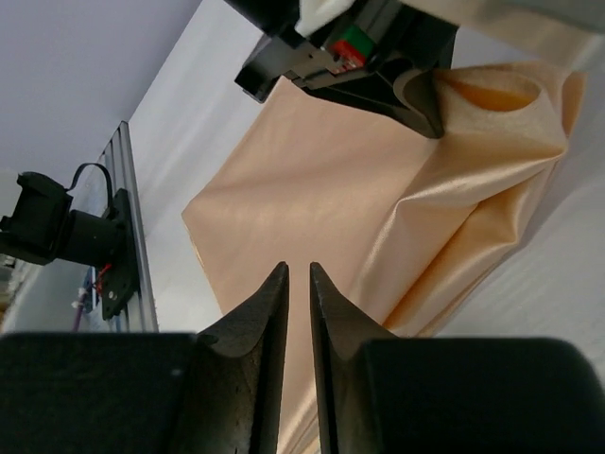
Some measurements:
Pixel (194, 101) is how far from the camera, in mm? 473 mm.
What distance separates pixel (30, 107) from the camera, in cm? 61.5 cm.
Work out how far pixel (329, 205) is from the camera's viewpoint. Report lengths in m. 0.243 m.
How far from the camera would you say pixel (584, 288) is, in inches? 5.5 in.
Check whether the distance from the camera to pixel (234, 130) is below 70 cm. Yes.
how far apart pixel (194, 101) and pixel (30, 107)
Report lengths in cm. 35.0 cm.
